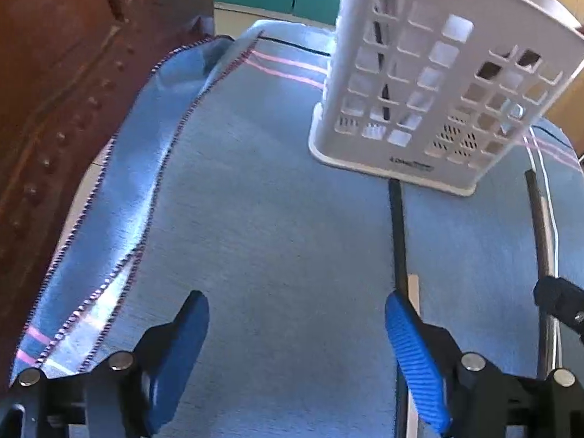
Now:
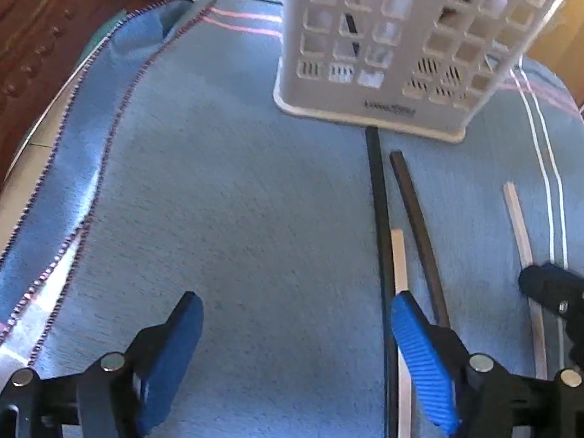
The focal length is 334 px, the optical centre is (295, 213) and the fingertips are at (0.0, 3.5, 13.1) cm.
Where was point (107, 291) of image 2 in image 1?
[158, 314]
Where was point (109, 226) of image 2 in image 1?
[160, 256]
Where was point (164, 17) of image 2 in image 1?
[207, 54]
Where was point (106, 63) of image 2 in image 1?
[152, 95]
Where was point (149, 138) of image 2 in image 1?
[197, 176]
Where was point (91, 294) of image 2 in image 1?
[142, 316]
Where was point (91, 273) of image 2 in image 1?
[142, 298]
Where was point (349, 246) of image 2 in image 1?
[371, 285]
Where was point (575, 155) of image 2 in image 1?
[572, 207]
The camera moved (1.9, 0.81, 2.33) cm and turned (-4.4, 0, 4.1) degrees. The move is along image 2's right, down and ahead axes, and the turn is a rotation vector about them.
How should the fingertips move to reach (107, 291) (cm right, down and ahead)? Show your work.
Match in image 1: (158, 314)
Lens distortion: too large to triangulate
Depth: about 13.0 cm
Right of the camera: about -8.4 cm
Down from the camera: about 3.5 cm
Offset = (right, down, depth) - fingertips = (-8.4, 3.5, 13.0) - (0.0, 3.5, 13.1) = (-8.4, 0.0, -0.1) cm
Between the fingers? no
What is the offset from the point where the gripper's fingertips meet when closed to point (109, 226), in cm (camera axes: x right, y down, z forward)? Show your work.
Match in image 1: (160, 256)
Lens distortion: too large to triangulate
Depth: about 14.2 cm
Right of the camera: about -8.9 cm
Down from the camera: about 0.7 cm
Offset = (right, down, depth) - fingertips = (-8.9, 0.7, 14.2) - (0.0, 3.5, 13.1) = (-8.9, -2.8, 1.1) cm
Between the fingers? no
